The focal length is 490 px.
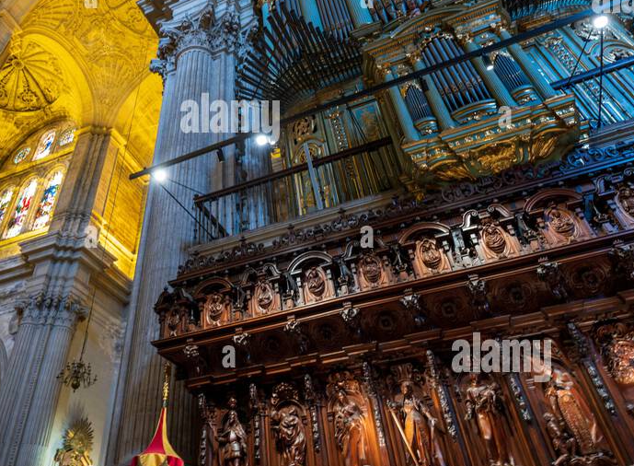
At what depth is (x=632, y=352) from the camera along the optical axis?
3.27 m

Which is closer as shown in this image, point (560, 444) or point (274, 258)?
point (560, 444)

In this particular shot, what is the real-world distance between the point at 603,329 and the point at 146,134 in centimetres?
1463

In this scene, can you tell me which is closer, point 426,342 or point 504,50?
point 426,342

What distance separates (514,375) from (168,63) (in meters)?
5.97

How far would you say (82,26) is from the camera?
12807 mm

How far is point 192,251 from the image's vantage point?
15.2ft

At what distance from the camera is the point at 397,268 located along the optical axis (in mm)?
3544

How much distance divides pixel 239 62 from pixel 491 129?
425cm

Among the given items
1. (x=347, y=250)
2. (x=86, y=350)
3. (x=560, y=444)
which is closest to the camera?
(x=560, y=444)

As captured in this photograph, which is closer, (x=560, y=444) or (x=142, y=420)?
(x=560, y=444)

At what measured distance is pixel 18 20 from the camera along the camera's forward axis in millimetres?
10171

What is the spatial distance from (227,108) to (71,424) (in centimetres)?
774

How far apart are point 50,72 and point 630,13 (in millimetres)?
14503

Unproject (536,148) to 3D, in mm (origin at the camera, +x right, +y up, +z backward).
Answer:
(1551, 651, -3905)

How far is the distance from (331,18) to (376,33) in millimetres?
1373

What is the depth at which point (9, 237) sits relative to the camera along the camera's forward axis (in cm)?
1268

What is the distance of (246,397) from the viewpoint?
3741 mm

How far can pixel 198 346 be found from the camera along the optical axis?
3.66 metres

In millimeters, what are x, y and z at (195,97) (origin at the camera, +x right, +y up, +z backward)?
(-1609, 1780, -6116)

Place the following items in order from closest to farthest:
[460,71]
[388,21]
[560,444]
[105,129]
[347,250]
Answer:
[560,444] < [347,250] < [460,71] < [388,21] < [105,129]

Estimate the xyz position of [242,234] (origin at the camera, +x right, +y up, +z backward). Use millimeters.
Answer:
(-666, 5, -4210)

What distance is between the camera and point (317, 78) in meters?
6.27
